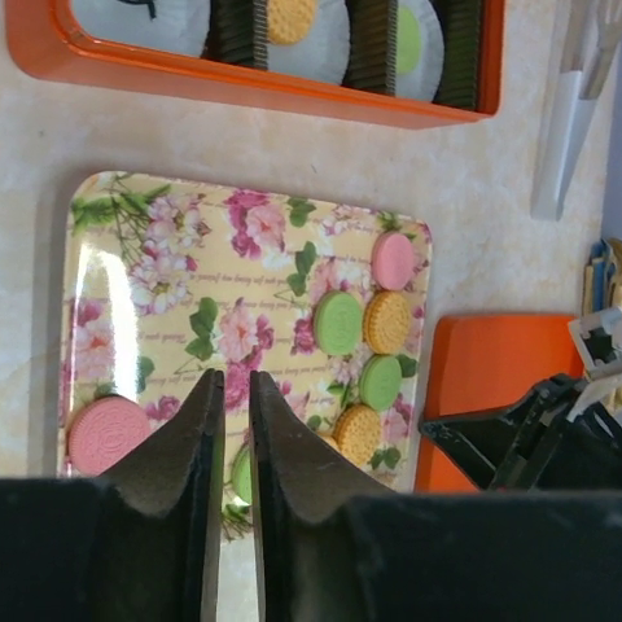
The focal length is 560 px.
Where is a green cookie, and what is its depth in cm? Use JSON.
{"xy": [338, 314], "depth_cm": 38.6}
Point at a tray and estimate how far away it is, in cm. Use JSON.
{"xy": [205, 262], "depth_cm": 32.0}
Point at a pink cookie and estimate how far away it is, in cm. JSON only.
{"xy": [110, 428], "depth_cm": 29.0}
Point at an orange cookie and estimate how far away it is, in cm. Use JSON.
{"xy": [389, 307], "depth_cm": 41.9}
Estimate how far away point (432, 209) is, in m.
0.463
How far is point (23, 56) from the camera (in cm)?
23.8
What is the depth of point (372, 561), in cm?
3.7
